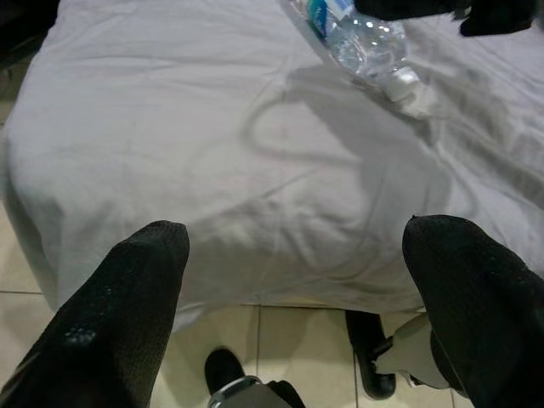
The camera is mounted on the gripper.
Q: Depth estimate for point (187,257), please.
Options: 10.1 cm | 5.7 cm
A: 10.1 cm
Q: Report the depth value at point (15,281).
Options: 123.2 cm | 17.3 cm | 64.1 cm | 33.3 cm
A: 64.1 cm
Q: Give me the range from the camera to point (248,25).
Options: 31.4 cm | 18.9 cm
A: 31.4 cm
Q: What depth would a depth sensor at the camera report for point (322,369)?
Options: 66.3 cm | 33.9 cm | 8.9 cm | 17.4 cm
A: 66.3 cm
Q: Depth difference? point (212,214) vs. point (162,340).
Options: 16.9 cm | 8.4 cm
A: 16.9 cm
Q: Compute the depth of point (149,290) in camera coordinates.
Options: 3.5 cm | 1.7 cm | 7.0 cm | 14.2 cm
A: 7.0 cm
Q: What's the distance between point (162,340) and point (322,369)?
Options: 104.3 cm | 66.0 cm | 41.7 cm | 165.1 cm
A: 66.0 cm
